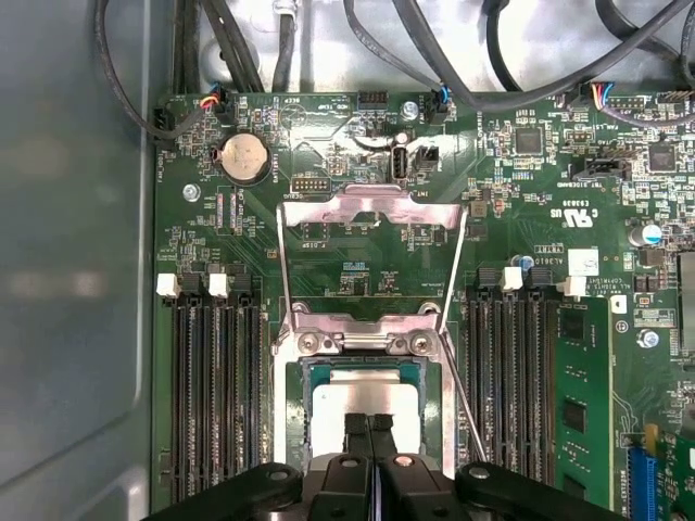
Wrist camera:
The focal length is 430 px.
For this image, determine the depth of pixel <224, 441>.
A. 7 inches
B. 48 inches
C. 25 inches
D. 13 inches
A
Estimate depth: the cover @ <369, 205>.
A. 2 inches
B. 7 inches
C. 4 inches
B
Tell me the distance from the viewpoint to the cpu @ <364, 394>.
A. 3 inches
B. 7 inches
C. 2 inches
B
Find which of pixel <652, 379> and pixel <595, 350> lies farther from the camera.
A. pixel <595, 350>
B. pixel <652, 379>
B
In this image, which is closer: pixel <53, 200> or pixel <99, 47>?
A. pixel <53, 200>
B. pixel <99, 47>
A
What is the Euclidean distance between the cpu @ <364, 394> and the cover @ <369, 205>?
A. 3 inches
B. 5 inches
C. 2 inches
A
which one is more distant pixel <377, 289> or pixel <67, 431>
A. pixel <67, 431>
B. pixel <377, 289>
B
